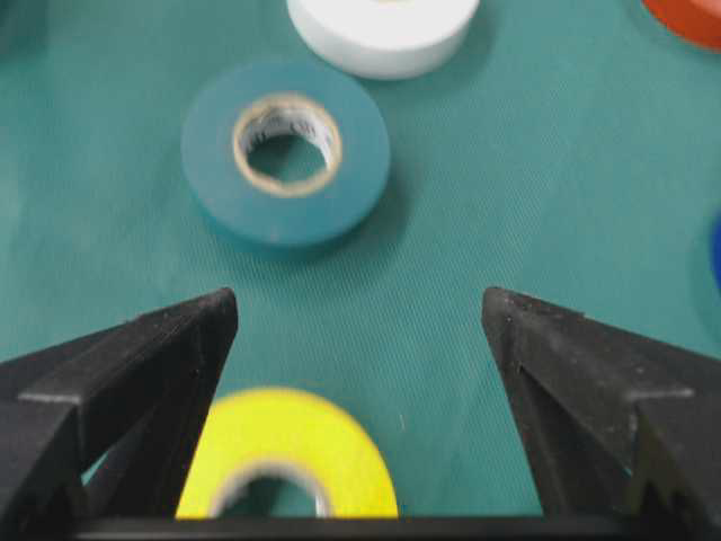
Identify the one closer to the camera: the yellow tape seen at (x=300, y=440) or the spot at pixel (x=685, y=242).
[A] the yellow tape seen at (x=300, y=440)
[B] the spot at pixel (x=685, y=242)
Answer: [A] the yellow tape seen at (x=300, y=440)
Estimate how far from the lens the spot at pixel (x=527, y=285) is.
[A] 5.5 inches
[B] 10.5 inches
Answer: [B] 10.5 inches
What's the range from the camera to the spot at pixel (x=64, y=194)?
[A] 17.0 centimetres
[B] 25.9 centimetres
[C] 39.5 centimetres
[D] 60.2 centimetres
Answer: [B] 25.9 centimetres
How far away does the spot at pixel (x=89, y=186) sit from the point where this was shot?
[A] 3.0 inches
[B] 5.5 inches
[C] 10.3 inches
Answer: [C] 10.3 inches
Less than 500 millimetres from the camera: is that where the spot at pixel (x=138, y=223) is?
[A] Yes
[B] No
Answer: [A] Yes
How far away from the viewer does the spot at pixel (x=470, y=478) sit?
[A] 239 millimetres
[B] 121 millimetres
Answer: [A] 239 millimetres
